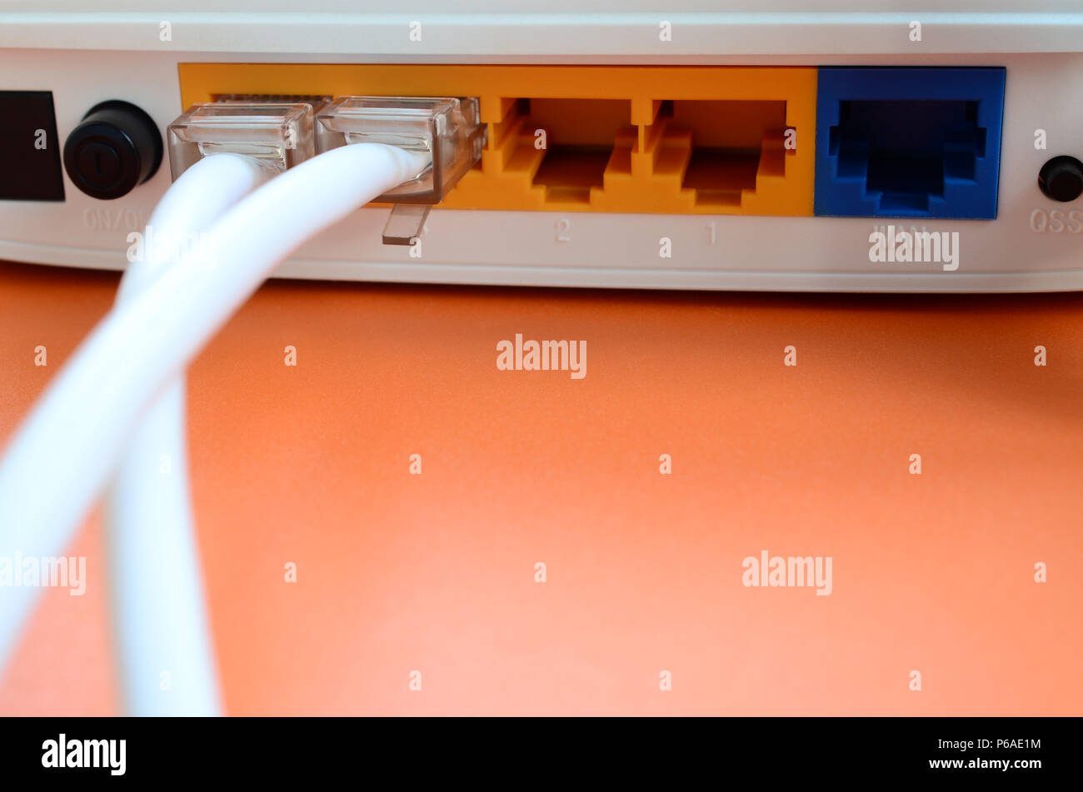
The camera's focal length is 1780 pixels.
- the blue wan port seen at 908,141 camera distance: 7 inches
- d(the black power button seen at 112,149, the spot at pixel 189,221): 2 inches
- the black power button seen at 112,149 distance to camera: 6 inches
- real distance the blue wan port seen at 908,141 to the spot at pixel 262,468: 3 inches
